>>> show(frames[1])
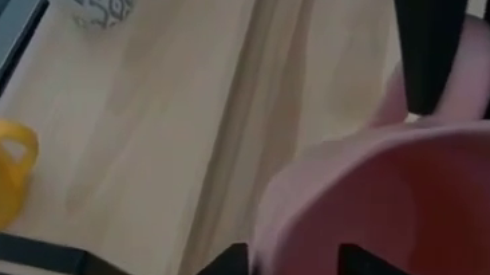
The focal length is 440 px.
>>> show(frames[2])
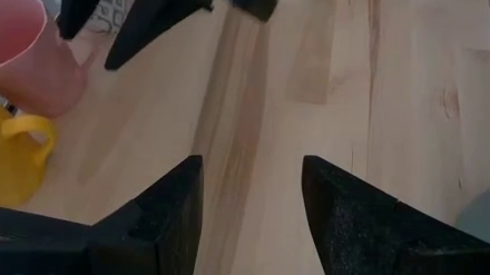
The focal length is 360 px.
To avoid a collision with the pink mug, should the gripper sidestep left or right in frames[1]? left
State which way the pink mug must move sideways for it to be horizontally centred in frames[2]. right
